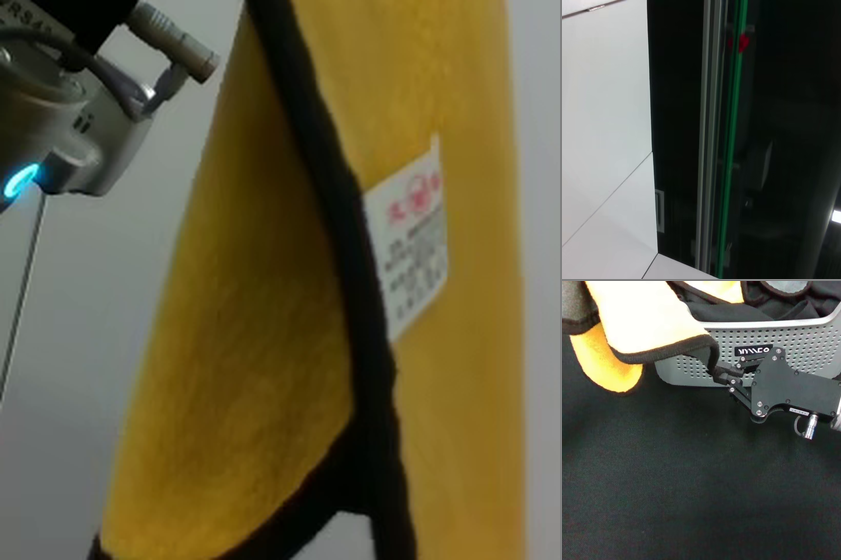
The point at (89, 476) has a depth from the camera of 69.6 cm.
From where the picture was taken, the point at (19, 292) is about 67.8 cm away.
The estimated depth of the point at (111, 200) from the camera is 68.9 cm.
